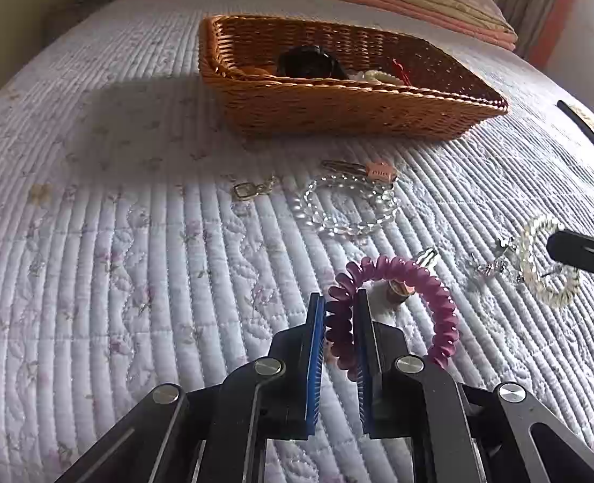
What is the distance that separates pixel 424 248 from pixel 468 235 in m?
0.044

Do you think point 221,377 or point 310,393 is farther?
point 221,377

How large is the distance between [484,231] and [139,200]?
0.244 meters

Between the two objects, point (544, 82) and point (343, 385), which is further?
point (544, 82)

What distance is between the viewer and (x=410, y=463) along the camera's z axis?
0.115 meters

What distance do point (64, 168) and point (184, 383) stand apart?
0.597 feet

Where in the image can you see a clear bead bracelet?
[345, 206]

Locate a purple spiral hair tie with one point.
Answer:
[421,290]

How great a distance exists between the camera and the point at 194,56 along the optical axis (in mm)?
353

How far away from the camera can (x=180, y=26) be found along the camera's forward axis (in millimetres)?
448

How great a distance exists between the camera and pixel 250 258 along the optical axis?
17.7 centimetres

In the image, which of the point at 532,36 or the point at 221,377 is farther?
the point at 532,36

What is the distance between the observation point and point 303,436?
0.070 metres

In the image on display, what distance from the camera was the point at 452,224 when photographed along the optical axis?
0.221 metres

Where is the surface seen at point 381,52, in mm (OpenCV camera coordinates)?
(100, -236, 354)

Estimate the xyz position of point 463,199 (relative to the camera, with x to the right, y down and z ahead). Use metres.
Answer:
(0.135, -0.034, 0.244)

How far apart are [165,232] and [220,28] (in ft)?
0.792

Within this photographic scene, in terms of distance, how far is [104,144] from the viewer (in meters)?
0.220

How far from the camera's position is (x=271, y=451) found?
11.5 cm

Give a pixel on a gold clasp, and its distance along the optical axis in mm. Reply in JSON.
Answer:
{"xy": [251, 188], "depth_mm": 213}

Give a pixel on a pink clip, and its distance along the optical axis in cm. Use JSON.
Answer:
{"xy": [377, 172], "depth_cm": 22.6}

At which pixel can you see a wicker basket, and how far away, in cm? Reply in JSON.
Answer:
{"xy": [341, 112], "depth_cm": 23.5}

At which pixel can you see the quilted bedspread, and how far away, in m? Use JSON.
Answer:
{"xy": [72, 268], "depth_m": 0.152}
